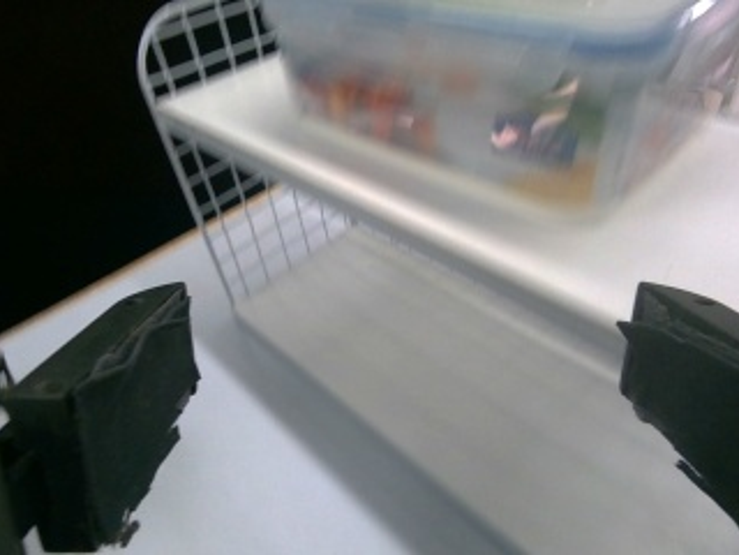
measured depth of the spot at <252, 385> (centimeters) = 39.8
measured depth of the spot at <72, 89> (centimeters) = 104.6
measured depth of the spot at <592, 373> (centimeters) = 35.1
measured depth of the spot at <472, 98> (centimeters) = 18.3
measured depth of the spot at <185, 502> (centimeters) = 33.3
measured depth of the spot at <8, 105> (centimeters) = 99.2
